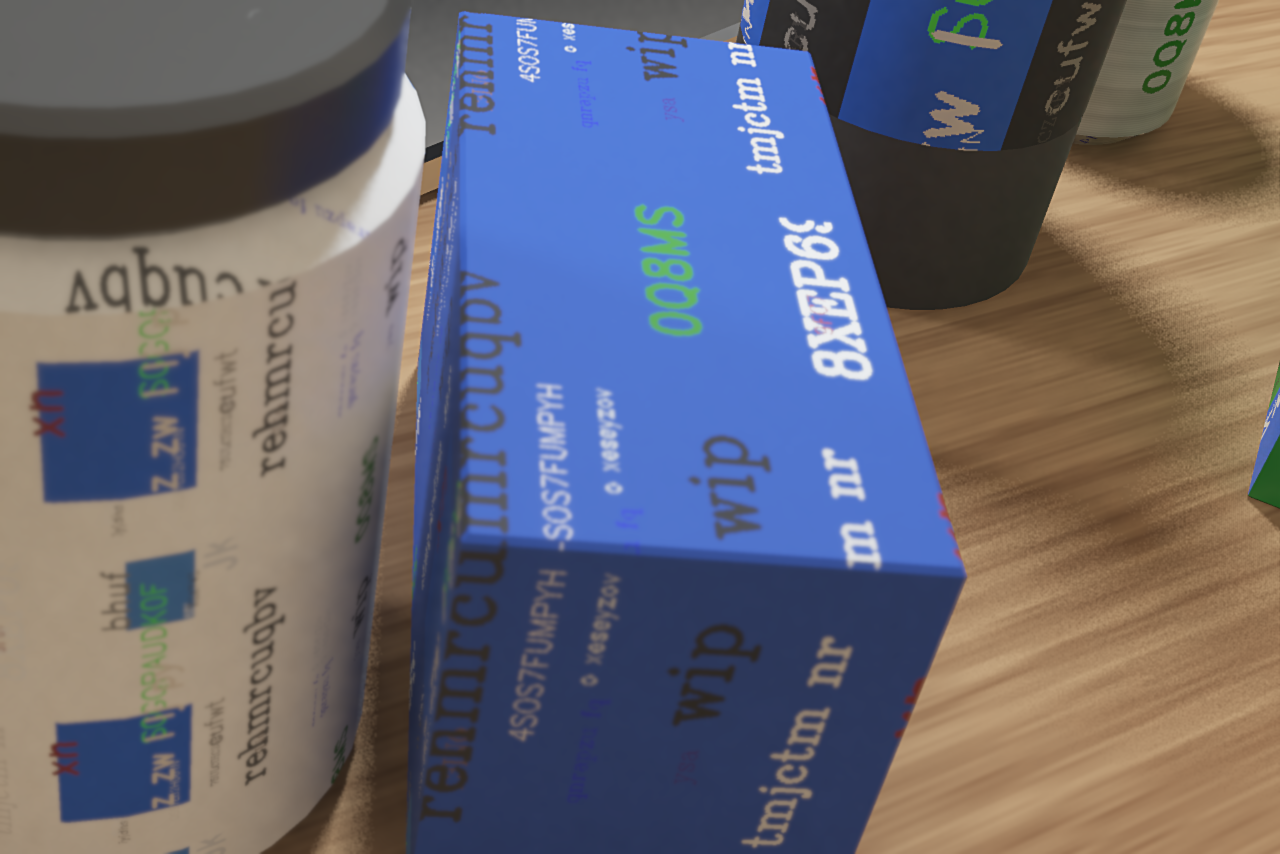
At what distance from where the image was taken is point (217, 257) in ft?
0.594

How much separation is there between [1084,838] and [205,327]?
0.169m

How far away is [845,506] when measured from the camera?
0.714 feet

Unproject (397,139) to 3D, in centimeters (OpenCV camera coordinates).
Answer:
(-2.7, -3.2, 20.3)

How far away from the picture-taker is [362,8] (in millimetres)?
190

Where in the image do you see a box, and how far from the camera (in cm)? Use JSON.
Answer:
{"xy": [658, 463], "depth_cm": 21.8}

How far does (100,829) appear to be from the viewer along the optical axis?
8.93 inches

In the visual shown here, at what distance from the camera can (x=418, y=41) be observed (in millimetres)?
413

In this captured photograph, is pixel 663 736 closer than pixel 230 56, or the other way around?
pixel 230 56

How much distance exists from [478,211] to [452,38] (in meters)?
0.176

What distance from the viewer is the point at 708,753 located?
230 millimetres

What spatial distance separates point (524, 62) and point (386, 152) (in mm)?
90

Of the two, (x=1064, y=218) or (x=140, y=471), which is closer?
(x=140, y=471)

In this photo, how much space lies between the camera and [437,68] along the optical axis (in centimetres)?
40.5

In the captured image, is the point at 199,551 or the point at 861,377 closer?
the point at 199,551

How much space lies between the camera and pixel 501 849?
0.240m

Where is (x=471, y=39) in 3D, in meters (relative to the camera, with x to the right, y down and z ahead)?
(-0.027, -0.062, 0.289)

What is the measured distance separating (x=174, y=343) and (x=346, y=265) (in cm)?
2.1
